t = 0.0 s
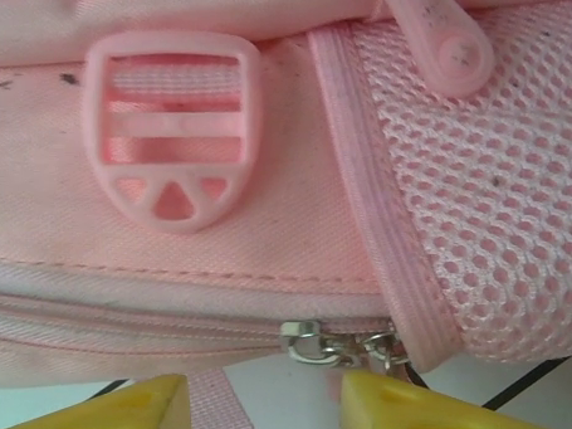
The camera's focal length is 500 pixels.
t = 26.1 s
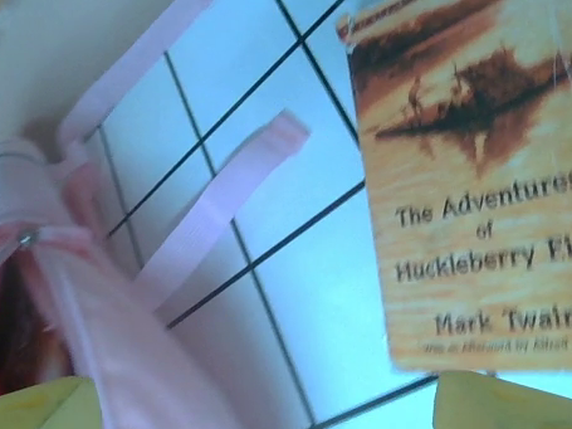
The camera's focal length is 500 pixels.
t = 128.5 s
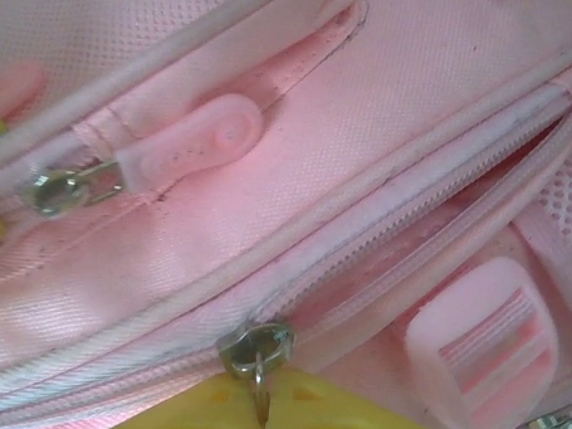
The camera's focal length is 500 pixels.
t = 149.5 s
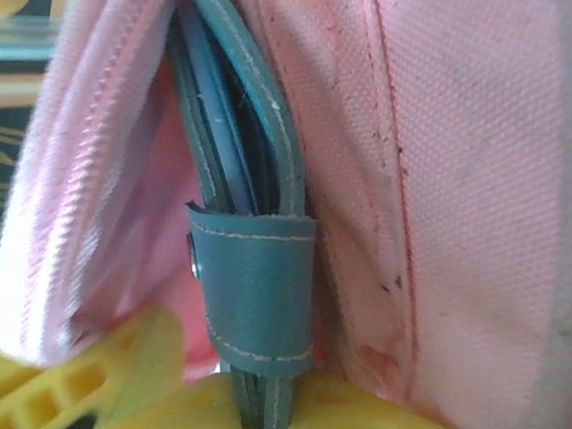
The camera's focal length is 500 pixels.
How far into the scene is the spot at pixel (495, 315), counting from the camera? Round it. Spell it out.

Eight centimetres.

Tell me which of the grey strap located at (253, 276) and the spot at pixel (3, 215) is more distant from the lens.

The spot at pixel (3, 215).

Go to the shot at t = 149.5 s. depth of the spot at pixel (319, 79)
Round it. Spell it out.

Nine centimetres.

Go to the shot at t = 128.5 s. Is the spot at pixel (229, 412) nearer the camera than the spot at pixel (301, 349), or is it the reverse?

The spot at pixel (229, 412).

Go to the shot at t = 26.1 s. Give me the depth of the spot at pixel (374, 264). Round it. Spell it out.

Twenty-six centimetres.

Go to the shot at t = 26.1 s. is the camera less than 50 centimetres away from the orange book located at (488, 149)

Yes.

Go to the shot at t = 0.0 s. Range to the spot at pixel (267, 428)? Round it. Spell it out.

Twenty-one centimetres.

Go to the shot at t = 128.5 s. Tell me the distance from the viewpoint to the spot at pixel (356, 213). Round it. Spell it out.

Nine centimetres.

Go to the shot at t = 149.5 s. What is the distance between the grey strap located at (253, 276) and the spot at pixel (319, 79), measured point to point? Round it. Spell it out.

Four centimetres.

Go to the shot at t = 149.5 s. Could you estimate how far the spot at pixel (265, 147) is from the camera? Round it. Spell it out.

Eight centimetres.

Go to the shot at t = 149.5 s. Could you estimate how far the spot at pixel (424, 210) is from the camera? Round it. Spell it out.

Eight centimetres.

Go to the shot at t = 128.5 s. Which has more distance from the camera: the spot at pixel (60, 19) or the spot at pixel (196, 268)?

The spot at pixel (60, 19).

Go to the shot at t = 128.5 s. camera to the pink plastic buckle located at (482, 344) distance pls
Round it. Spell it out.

Ten centimetres.

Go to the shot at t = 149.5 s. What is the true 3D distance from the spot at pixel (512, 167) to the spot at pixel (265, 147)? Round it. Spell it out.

Four centimetres.

